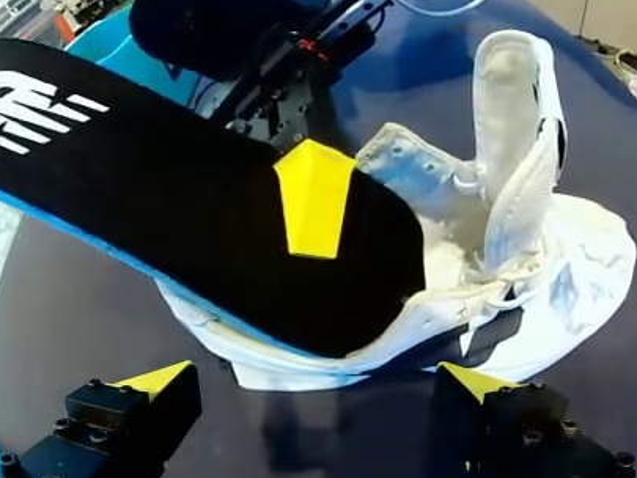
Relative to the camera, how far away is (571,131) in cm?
26.5

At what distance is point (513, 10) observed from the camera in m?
0.44

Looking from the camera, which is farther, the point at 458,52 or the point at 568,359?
the point at 458,52

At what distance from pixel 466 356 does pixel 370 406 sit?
0.08 m

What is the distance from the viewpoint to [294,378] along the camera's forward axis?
192 millimetres

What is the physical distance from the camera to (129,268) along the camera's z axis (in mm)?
284

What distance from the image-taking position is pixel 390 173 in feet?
0.44

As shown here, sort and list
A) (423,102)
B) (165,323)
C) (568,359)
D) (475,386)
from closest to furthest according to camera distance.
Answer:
(475,386)
(568,359)
(165,323)
(423,102)

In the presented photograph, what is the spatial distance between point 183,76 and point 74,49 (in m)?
0.36

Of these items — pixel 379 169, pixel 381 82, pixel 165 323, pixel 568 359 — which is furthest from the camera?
pixel 381 82

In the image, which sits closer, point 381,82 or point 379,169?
point 379,169

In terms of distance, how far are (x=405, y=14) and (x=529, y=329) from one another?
53.1cm

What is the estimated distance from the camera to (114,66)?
26.4 centimetres

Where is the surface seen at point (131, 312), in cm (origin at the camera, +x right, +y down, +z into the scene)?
(-16.6, 6.5, 25.7)

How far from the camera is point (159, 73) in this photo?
339 millimetres

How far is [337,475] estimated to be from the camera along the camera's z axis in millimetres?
166

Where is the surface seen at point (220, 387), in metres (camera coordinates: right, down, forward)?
(-0.068, 0.104, 0.210)

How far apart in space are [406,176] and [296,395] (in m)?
0.15

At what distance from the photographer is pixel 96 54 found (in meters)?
0.53

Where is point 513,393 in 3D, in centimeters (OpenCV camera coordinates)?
(5.4, 4.2, 7.3)

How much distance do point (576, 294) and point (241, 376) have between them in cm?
20.0

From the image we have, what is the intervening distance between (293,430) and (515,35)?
0.23 m

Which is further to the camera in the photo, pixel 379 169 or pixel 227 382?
pixel 227 382
